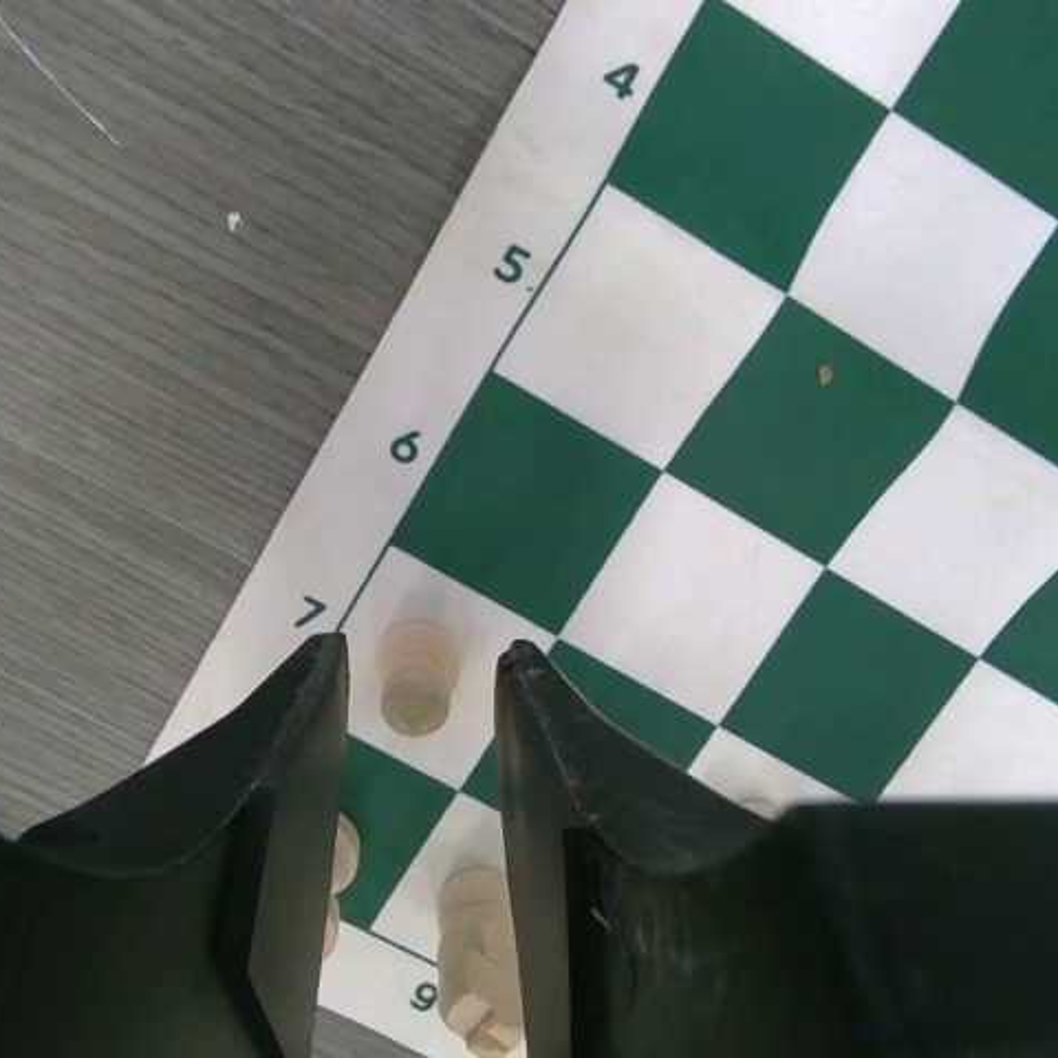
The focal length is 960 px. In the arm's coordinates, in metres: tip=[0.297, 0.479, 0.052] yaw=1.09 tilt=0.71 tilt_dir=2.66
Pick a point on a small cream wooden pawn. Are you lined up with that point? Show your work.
Small cream wooden pawn: pixel (415, 660)
Spot straight below the gripper: (416, 609)
Gap right in the image ≈ 0.000 m
Gap up in the image ≈ -0.008 m
Image right, in the arm's axes = (cos(yaw), sin(yaw)) = (cos(1.09), sin(1.09)) = (0.462, 0.887)
Image up, in the arm's axes = (-sin(yaw), cos(yaw)) = (-0.887, 0.462)
Move = gap right × image right + gap up × image up = 0.000 × (0.462, 0.887) + (-0.008) × (-0.887, 0.462) = (0.007, -0.004) m
New position = tip + move = (0.297, 0.479) + (0.007, -0.004) = (0.304, 0.475) m
Distance to move = √(0.007² + (-0.004)²) = 0.008 m
Lined up (within 0.02 m)? 0.008 < 0.02, so yes
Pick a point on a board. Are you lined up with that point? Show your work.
Board: pixel (856, 419)
Spot straight below the gripper: (416, 609)
Gap right in the image ≈ 0.080 m
Gap up in the image ≈ 0.036 m
Image right, in the arm's axes = (cos(yaw), sin(yaw)) = (cos(1.09), sin(1.09)) = (0.462, 0.887)
Image up, in the arm's axes = (-sin(yaw), cos(yaw)) = (-0.887, 0.462)
Move = gap right × image right + gap up × image up = 0.080 × (0.462, 0.887) + 0.036 × (-0.887, 0.462) = (0.005, 0.088) m
New position = tip + move = (0.297, 0.479) + (0.005, 0.088) = (0.302, 0.567) m
Distance to move = √(0.005² + 0.088²) = 0.088 m
Lined up (within 0.02 m)? 0.088 ≥ 0.02, so no
